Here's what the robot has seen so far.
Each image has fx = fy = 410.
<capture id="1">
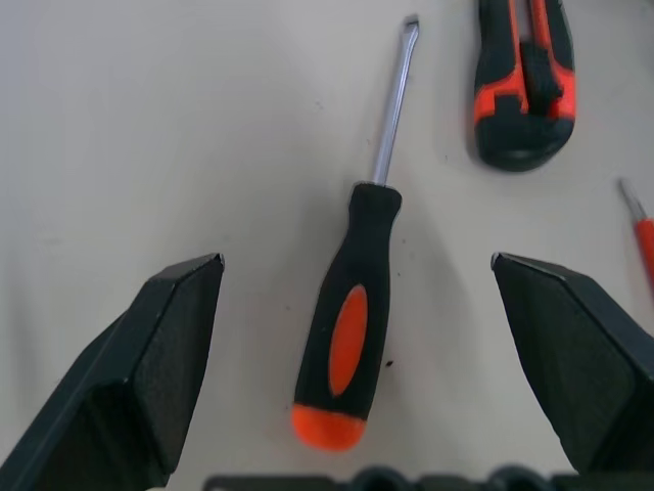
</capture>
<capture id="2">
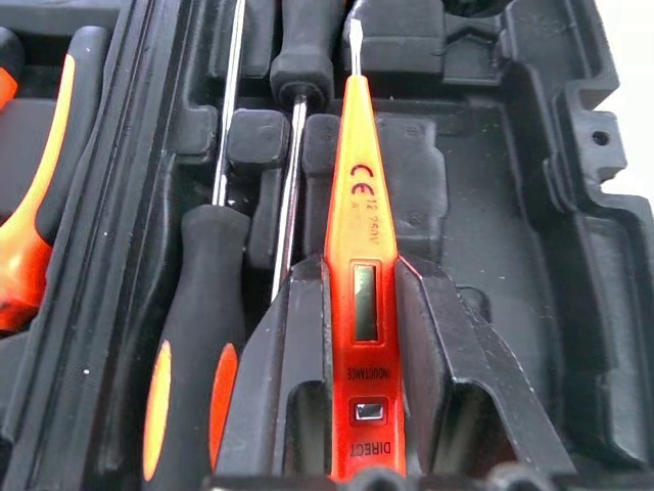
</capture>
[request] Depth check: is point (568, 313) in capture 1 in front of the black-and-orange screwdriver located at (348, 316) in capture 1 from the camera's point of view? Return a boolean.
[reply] True
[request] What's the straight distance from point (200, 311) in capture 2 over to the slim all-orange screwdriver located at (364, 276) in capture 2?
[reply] Roughly 44 mm in a straight line.
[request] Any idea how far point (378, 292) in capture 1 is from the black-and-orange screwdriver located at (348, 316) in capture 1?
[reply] My estimate is 13 mm.
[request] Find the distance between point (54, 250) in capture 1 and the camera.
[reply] I'd estimate 144 mm.
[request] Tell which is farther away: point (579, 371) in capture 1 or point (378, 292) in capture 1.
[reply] Point (378, 292) in capture 1 is further.
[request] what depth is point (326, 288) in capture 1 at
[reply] Roughly 136 mm from the viewpoint.
